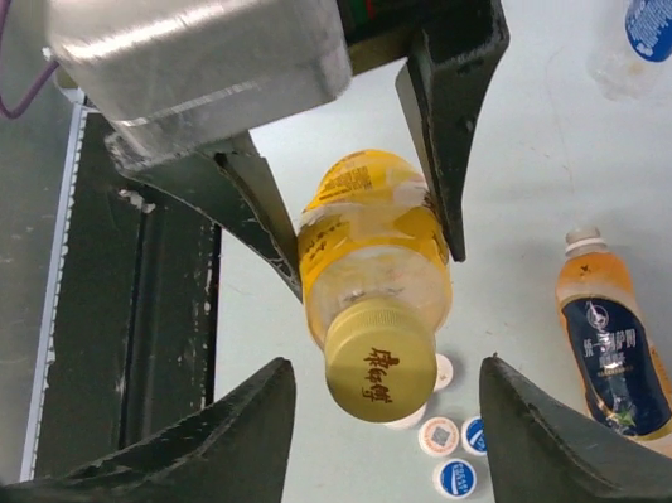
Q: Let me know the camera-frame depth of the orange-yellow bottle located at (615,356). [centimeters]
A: Somewhere near 38.9cm.
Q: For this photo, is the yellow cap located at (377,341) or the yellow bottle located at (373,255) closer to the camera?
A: The yellow cap sits closer.
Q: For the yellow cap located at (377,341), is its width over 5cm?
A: No.
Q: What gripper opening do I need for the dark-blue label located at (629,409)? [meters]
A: That'd be about 0.049m.
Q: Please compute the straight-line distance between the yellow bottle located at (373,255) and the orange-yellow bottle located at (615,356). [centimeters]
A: Roughly 27.5cm in a straight line.
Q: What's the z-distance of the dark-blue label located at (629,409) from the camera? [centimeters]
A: About 38.1cm from the camera.
